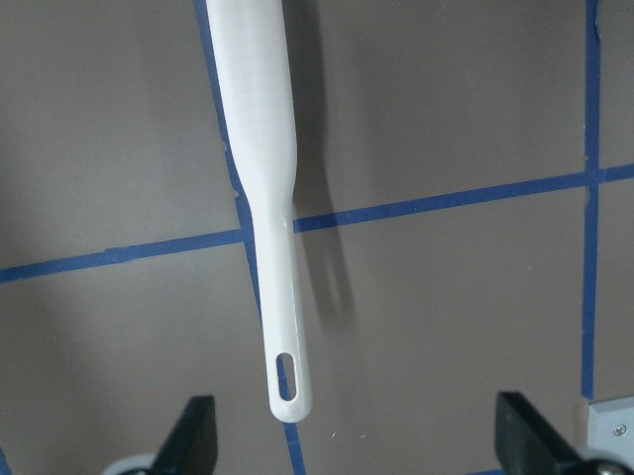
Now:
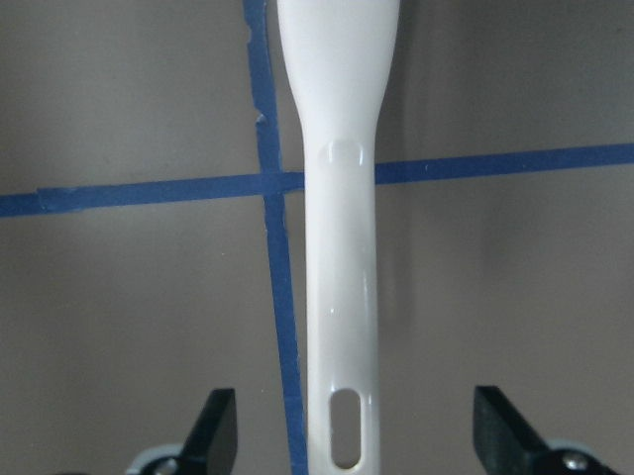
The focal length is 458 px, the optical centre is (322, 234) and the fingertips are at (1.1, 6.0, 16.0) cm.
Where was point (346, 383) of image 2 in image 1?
[284, 349]
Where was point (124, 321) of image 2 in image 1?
[162, 331]
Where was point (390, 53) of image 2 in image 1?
[295, 158]
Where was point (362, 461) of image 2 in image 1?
[297, 395]
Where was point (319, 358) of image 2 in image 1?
[269, 336]
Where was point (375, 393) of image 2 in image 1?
[304, 355]
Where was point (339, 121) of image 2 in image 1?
[269, 203]
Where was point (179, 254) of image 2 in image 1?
[195, 284]
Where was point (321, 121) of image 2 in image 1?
[259, 204]
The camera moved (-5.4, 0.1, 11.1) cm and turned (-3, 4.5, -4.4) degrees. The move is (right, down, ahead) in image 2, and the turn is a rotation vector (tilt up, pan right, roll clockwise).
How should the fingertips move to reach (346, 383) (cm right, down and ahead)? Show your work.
Match in image 1: (284, 349)
Lens distortion: small
Without the rotation = (284, 349) rotated by (3, -4.5, 4.4) degrees = (240, 320)
Disparity in x = 240 - 346 = -106 px
Pixels from centre = 240 - 322 = -82 px
Depth = (focal length · move right - pixels from centre · move ahead) / disparity = (458 · (-5.4) - (-82) · 11.1) / (-106) = (-2473.2 - (-910.2)) / (-106) = -1563 / (-106) = 14.7 cm
Right of the camera = (x - centre x) · depth / focal length = (346 - 322) · 14.7 / 458 = 0.8 cm
Down from the camera = (y - centre y) · depth / focal length = (383 - 234) · 14.7 / 458 = 4.8 cm
From the fingertips = (right, down, depth) - fingertips = (0.8, 4.8, 14.7) - (1.1, 6.0, 16.0) = (-0.3, -1.2, -1.3) cm
Between the fingers? maybe
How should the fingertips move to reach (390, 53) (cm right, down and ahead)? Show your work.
Match in image 1: (295, 158)
Lens distortion: small
Without the rotation = (295, 158) rotated by (3, -4.5, 4.4) degrees = (265, 129)
Disparity in x = 265 - 390 = -125 px
Pixels from centre = 265 - 322 = -57 px
Depth = (focal length · move right - pixels from centre · move ahead) / disparity = (458 · (-5.4) - (-57) · 11.1) / (-125) = (-2473.2 - (-632.7)) / (-125) = -1840.5 / (-125) = 14.7 cm
Right of the camera = (x - centre x) · depth / focal length = (390 - 322) · 14.7 / 458 = 2.2 cm
Down from the camera = (y - centre y) · depth / focal length = (53 - 234) · 14.7 / 458 = -5.8 cm
From the fingertips = (right, down, depth) - fingertips = (2.2, -5.8, 14.7) - (1.1, 6.0, 16.0) = (1.1, -11.8, -1.3) cm
Between the fingers? no
